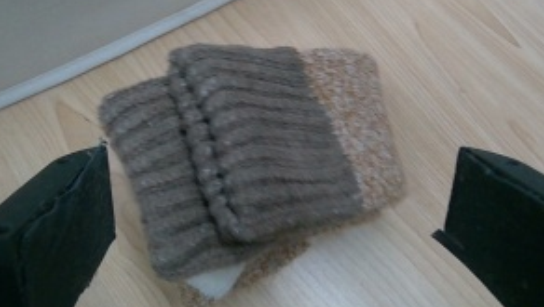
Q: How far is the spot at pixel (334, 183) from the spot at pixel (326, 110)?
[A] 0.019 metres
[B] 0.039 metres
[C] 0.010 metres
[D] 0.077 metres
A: [B] 0.039 metres
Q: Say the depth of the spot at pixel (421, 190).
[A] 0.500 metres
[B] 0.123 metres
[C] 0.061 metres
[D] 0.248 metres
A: [D] 0.248 metres
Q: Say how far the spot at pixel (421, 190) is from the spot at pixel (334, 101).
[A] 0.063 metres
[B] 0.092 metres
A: [B] 0.092 metres
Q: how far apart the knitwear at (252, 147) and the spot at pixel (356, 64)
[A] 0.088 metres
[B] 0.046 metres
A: [A] 0.088 metres
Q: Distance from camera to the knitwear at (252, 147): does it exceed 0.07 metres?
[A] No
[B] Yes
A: [B] Yes
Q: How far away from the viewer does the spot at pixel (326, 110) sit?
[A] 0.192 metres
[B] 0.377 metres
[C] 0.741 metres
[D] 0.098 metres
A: [A] 0.192 metres
